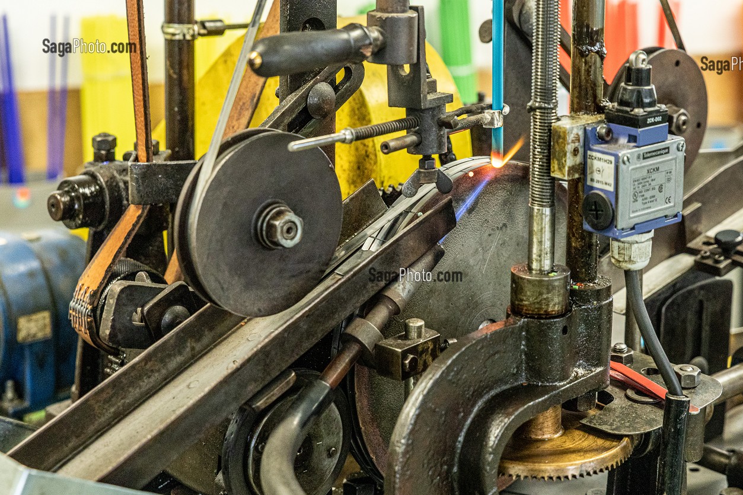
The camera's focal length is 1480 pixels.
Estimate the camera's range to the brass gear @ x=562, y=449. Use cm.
about 89.6 cm
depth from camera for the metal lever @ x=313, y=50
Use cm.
about 83.1 cm
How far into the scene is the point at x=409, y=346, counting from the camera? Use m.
about 0.904 m
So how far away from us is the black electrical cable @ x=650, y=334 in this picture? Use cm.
about 89.3 cm
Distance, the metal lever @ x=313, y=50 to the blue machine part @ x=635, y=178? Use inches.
about 7.8 in
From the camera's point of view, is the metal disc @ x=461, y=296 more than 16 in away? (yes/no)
yes
